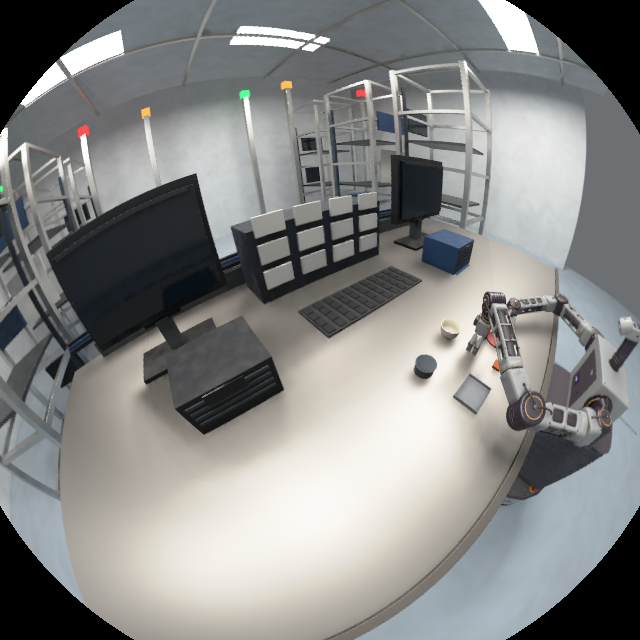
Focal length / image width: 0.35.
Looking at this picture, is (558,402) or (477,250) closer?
(558,402)

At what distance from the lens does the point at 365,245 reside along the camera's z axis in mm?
1382

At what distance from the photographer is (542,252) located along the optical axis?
3153 millimetres

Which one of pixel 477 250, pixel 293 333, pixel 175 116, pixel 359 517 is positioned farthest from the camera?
pixel 175 116

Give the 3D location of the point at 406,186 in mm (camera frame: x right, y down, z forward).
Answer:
(595, -918, 1264)

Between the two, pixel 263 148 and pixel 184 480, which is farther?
pixel 263 148

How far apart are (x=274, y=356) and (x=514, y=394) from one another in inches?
33.48

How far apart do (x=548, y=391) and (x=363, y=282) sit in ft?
3.582

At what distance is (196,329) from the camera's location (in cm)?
101.3

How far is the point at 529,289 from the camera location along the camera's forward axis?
1061mm

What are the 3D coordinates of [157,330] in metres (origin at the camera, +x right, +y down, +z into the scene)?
(-0.970, 0.063, 1.086)

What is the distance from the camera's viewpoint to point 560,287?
2322 mm

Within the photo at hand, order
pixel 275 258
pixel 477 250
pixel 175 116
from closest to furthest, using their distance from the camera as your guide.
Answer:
pixel 275 258 → pixel 477 250 → pixel 175 116

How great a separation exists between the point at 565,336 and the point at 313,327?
3145mm

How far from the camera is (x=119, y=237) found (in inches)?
20.96

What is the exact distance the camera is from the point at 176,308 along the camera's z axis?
830 mm

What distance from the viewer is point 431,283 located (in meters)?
1.181

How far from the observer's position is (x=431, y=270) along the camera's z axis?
4.272ft

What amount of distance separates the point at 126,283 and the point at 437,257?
65.90 inches

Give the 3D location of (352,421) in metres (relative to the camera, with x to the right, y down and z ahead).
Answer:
(0.099, 0.310, 0.628)

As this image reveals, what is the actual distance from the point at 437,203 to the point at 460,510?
206.3cm

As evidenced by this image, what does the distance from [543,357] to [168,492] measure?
157.3 centimetres
